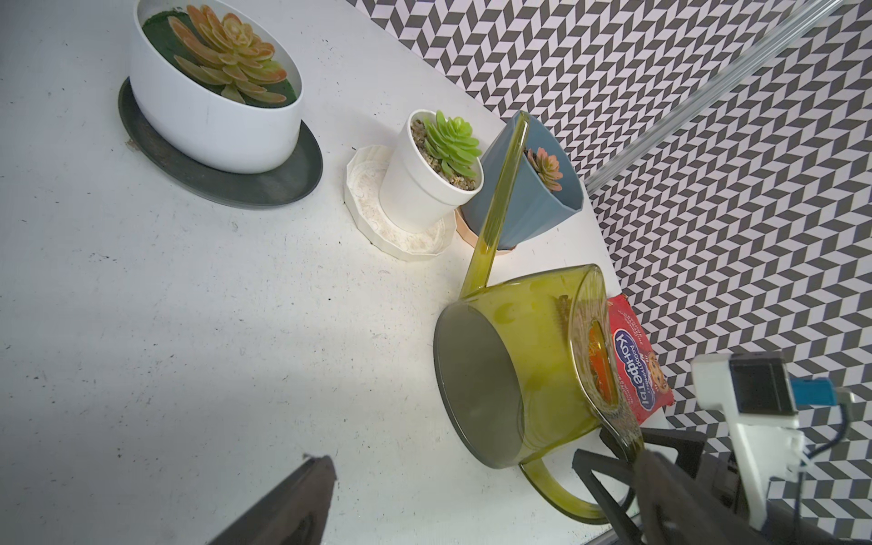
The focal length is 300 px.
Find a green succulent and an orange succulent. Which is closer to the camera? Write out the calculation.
Green succulent: at (452, 146), depth ≈ 30.2 cm
Orange succulent: at (234, 55), depth ≈ 21.0 cm
Compare the depths: 21.0 < 30.2
Closer: orange succulent
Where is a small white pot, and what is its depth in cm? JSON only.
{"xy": [416, 195], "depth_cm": 30.9}
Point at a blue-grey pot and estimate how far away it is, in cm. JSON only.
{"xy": [540, 209], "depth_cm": 37.4}
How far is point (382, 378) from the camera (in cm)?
26.9
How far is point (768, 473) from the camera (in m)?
0.20
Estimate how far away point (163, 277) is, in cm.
20.1
